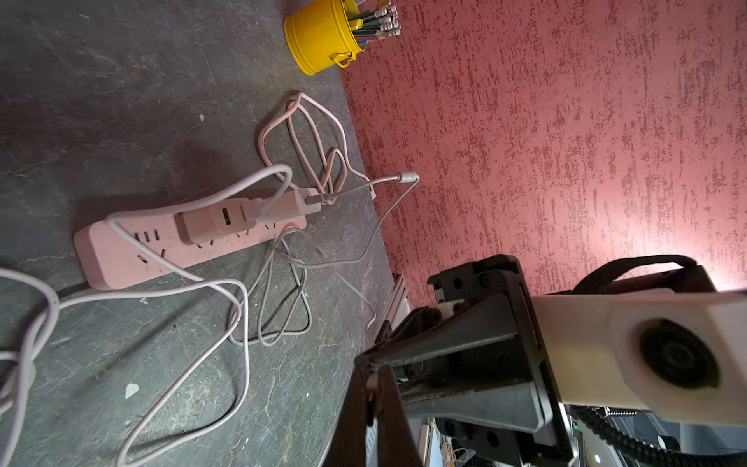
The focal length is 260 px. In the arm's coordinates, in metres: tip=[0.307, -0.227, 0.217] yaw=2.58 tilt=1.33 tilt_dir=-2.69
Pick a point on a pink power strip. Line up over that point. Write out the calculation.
Pink power strip: pixel (161, 242)
Going straight down, the gripper lands at: (83, 383)
Offset right in the picture ≈ -0.002 m
Offset up in the picture ≈ 0.089 m
Picture right, in the arm's axes = (cos(yaw), sin(yaw)) = (cos(2.58), sin(2.58)) = (-0.846, 0.533)
Picture up, in the arm's axes = (-sin(yaw), cos(yaw)) = (-0.533, -0.846)
Move = offset right * picture right + offset up * picture up = -0.002 * (-0.846, 0.533) + 0.089 * (-0.533, -0.846) = (-0.046, -0.076) m
New position = tip + move = (0.307, -0.227) + (-0.046, -0.076) = (0.261, -0.303) m
Length of the move = sqrt((-0.046)^2 + (-0.076)^2) = 0.089 m
Lined up already (within 0.02 m)? 0.089 >= 0.02, so no
